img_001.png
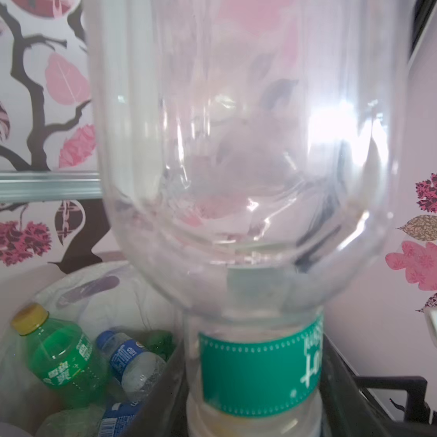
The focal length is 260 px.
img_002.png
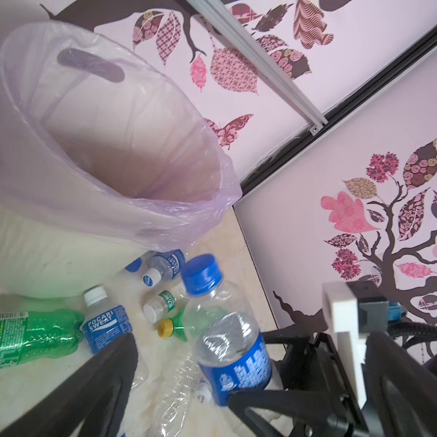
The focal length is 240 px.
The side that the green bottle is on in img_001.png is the left.
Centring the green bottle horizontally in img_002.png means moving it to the right.
